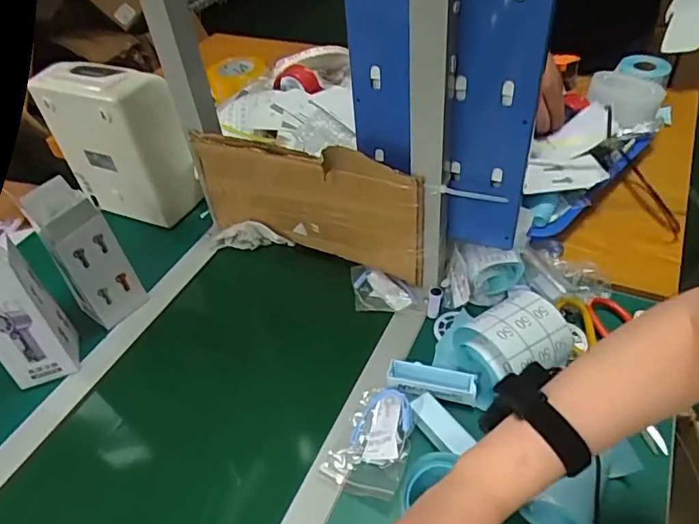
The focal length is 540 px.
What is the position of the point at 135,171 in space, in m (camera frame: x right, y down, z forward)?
(-0.328, -0.139, 0.822)

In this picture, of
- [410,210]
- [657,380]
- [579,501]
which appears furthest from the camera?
[410,210]

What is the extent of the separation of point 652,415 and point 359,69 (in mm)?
455

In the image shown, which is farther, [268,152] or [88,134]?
[88,134]

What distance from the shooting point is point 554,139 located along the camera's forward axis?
0.816 meters

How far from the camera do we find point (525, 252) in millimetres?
711

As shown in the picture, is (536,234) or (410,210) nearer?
(410,210)

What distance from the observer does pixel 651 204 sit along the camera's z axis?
0.841 m

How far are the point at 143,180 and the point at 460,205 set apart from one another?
1.622 feet

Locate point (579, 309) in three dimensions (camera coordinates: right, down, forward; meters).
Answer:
(0.291, 0.060, 0.679)

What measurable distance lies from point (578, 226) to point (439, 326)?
269 millimetres

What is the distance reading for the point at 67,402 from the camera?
26.81 inches

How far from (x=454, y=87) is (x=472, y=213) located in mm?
155

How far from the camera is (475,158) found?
0.642 m

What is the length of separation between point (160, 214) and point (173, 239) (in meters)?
0.083

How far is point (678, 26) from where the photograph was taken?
940 millimetres

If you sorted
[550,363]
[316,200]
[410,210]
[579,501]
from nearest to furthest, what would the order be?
[579,501], [550,363], [410,210], [316,200]

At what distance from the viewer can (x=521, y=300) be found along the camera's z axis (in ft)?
2.018

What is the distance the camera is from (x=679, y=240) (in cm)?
74.5

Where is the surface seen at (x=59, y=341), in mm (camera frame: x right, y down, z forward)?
(-360, 99, 664)

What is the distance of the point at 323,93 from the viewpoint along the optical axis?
863 mm

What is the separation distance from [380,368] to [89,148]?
559 mm

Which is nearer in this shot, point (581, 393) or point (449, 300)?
point (581, 393)
